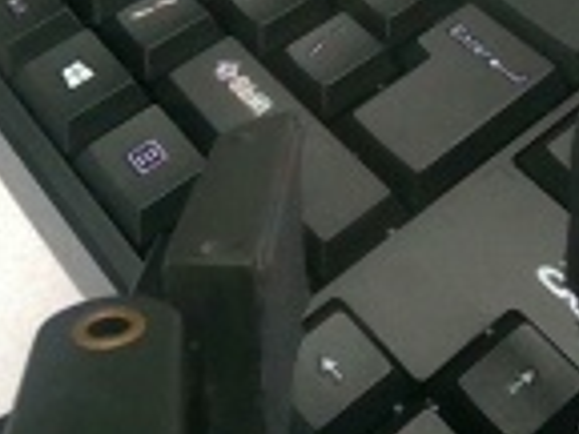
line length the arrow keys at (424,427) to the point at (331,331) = 1.9 cm
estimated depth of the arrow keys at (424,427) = 12.1 cm
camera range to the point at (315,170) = 14.3 cm
